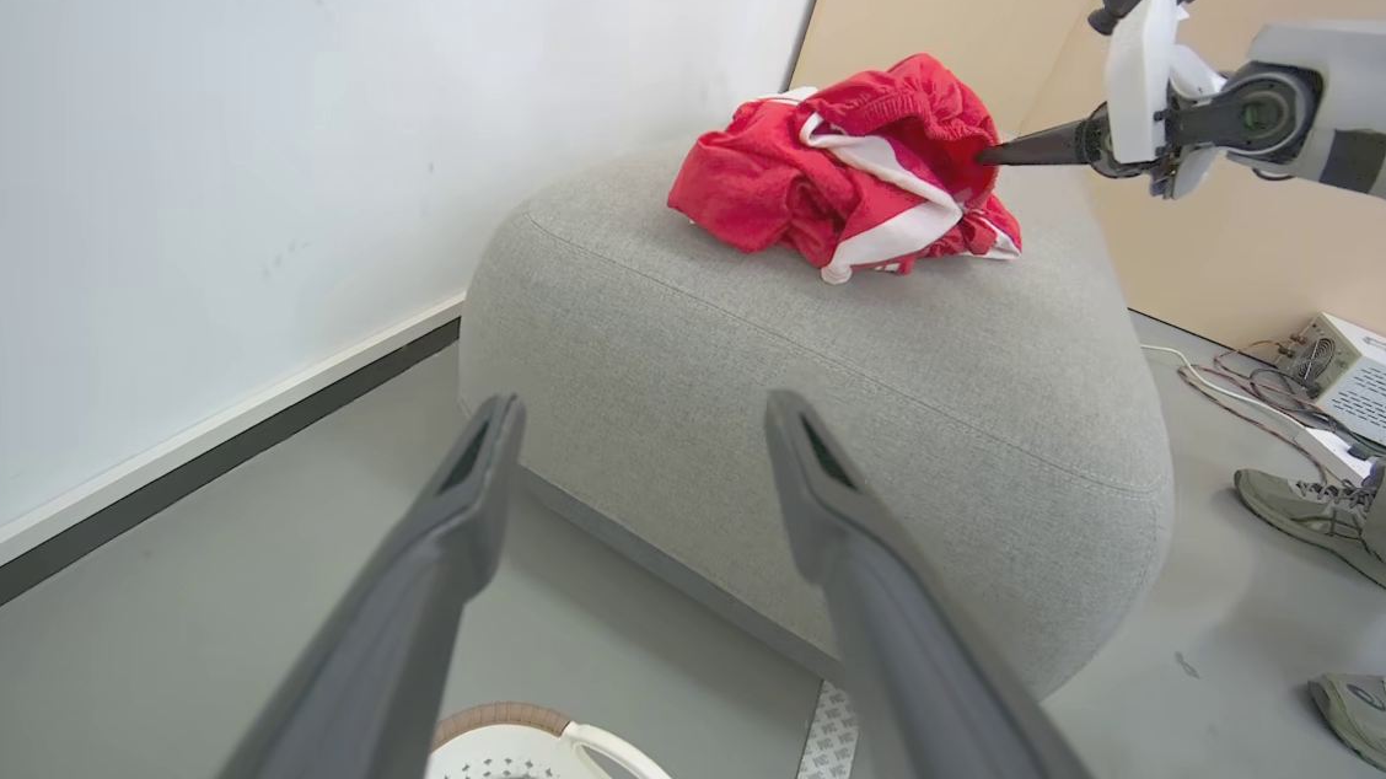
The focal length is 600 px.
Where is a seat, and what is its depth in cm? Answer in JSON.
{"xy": [826, 385], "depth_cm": 40.4}
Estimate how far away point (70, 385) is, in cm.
45.1
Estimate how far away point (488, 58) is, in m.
0.683
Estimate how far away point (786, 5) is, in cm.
139.6
